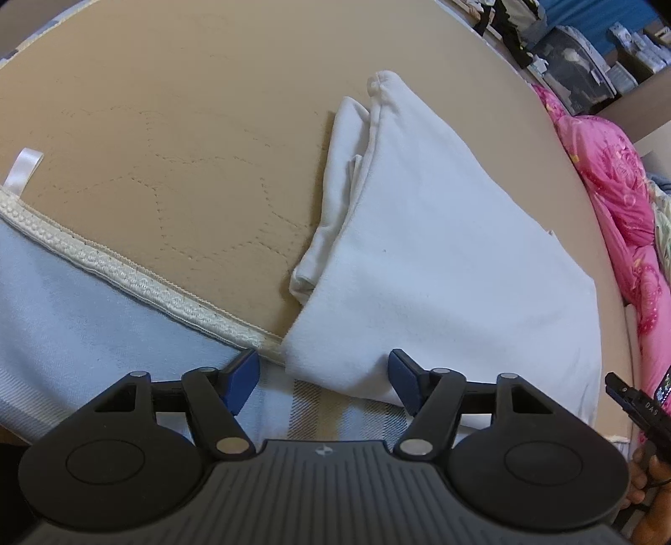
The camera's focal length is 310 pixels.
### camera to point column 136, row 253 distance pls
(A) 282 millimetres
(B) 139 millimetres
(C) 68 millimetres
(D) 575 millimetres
B

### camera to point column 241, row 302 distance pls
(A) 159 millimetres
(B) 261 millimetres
A

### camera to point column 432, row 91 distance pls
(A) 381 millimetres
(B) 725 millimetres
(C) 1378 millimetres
A

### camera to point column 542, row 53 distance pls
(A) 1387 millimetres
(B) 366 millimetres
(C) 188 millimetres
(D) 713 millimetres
A

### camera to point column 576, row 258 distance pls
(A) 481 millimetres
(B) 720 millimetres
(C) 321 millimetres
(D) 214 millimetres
A

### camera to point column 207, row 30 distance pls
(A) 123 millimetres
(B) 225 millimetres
B

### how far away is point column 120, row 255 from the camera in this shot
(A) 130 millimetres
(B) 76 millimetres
A

